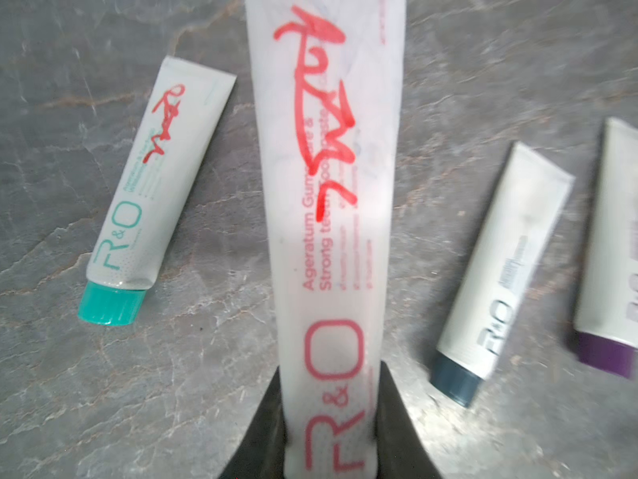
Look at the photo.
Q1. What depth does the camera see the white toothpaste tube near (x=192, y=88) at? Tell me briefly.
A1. Roughly 17.1 cm.

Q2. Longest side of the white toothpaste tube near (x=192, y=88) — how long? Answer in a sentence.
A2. I'd put the white toothpaste tube near (x=192, y=88) at 15.7 cm.

